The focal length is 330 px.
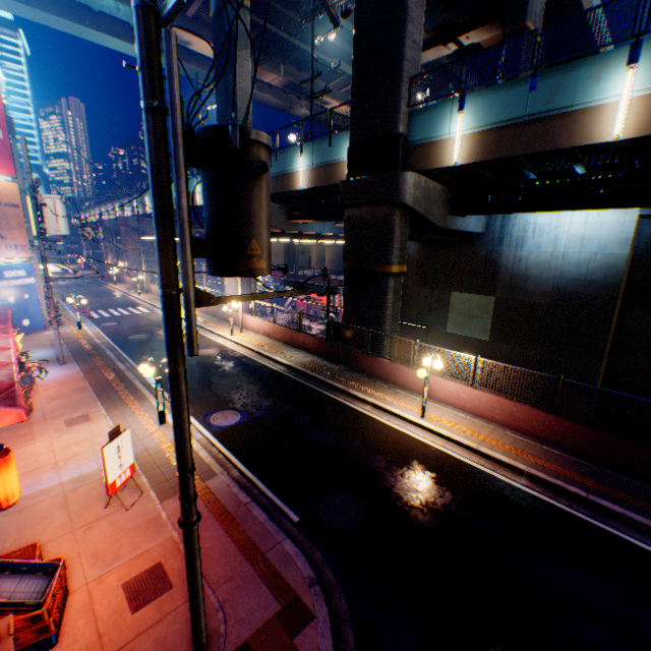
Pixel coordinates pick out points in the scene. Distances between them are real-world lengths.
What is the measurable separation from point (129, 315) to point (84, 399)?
1692 cm

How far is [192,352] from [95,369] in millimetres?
15007

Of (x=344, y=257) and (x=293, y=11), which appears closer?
(x=344, y=257)

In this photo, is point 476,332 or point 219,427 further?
point 476,332

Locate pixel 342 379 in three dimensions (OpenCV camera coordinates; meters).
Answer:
(0.77, 2.50, 14.96)

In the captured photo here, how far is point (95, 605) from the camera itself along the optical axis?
5480mm

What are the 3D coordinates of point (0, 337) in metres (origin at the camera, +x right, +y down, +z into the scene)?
(-8.27, 0.30, 8.28)

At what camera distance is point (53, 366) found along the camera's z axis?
15.6 meters

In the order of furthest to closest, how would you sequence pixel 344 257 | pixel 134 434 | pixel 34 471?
pixel 344 257 → pixel 134 434 → pixel 34 471

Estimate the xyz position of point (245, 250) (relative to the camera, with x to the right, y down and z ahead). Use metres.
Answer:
(-0.93, -0.87, 3.78)

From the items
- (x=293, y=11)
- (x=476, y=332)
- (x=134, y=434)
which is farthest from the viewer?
(x=293, y=11)

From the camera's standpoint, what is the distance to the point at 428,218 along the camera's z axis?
16219mm

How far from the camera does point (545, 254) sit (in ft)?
62.5

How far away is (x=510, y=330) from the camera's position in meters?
21.0

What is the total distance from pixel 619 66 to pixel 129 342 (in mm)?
25067

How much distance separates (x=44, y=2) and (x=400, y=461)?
4103cm

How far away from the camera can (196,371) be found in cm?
1599

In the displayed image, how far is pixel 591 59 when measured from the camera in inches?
396

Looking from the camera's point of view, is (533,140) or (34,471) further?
(533,140)

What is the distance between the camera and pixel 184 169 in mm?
3316

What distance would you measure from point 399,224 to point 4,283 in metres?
22.4

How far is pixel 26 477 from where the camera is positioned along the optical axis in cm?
836

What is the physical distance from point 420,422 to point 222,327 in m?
16.7
